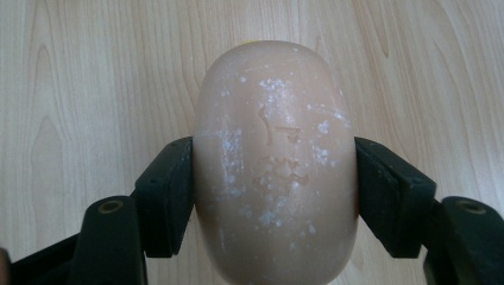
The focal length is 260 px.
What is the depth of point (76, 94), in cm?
20.2
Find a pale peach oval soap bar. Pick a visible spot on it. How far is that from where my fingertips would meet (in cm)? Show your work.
Where the fingertips would meet: pixel (272, 157), depth: about 11.2 cm
Pale peach oval soap bar: pixel (275, 168), depth: about 7.3 cm
Forward = object depth - fingertip depth = 7.3 - 11.2 = -3.9 cm
Right of the fingertips: about -0.2 cm
Down from the fingertips: about 0.1 cm
Total distance = sqrt(forward^2 + right^2 + down^2) = sqrt((-3.9)^2 + (-0.2)^2 + 0.1^2) = 3.9 cm
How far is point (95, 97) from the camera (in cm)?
20.2
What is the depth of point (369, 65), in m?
0.217
